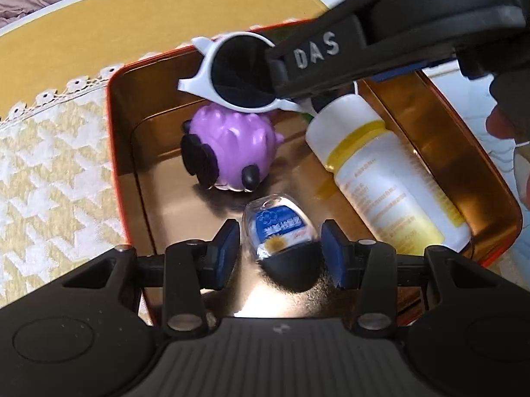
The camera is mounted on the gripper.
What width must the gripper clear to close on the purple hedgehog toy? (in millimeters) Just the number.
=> 52
